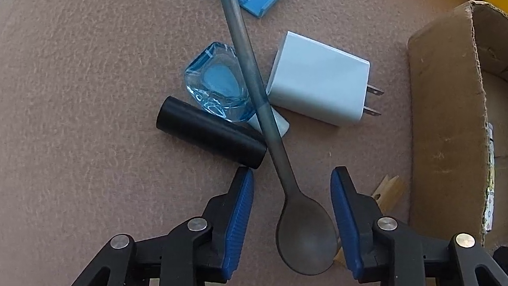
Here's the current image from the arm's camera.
[request] To bring the black cylinder seen at x=179, y=119 toward the white charger plug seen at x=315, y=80, should the gripper drag it rightward in the image?
[reply] yes
[request] If the white charger plug were slid straight toward the black cylinder seen at x=179, y=119, would it move right or left across the image?
[reply] left
